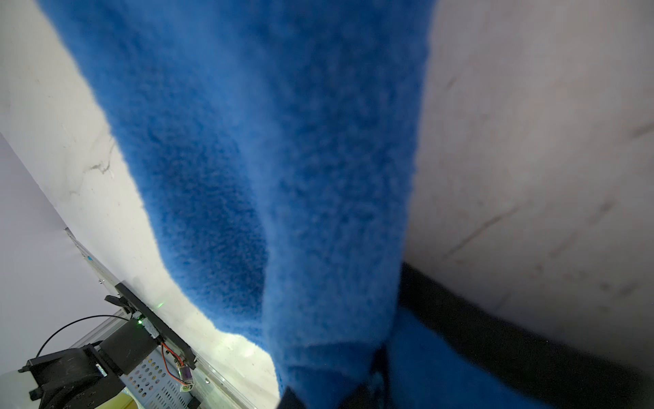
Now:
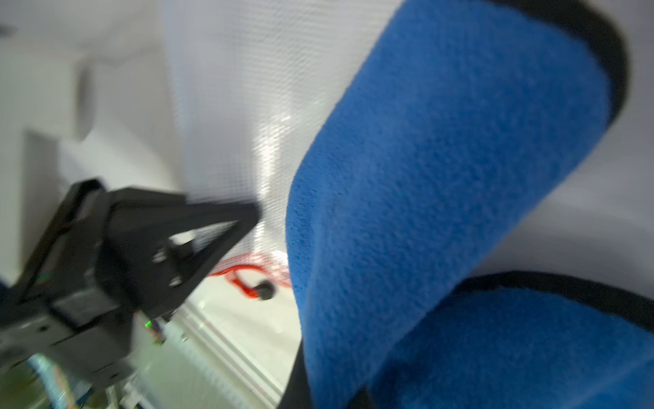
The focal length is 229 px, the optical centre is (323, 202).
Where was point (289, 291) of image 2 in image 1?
[229, 341]
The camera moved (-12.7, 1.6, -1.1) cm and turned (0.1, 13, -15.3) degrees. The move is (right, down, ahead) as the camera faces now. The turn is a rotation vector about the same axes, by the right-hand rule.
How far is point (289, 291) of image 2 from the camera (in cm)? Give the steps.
Same point in image 1: (229, 341)
Lens distortion: small, but non-square pixels can throw off triangulation
Depth by eye ≈ 18.9 cm
